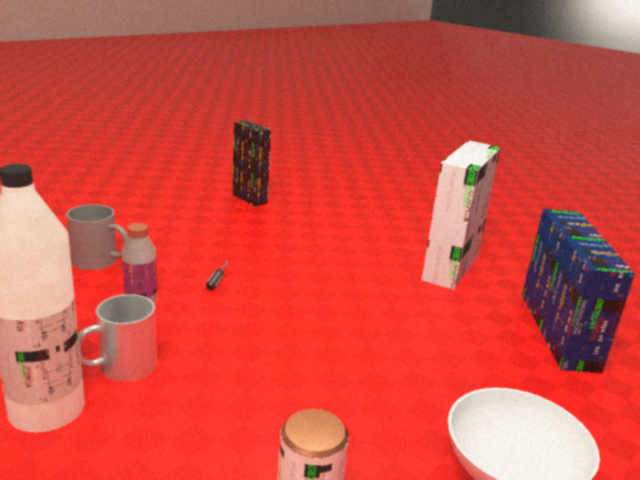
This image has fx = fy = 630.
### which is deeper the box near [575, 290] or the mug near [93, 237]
mug

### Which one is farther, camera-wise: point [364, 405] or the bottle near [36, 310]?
point [364, 405]

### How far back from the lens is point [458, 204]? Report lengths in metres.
1.080

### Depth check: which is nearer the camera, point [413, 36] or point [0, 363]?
point [0, 363]

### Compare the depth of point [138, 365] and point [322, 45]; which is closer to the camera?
point [138, 365]

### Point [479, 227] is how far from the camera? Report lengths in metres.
1.204

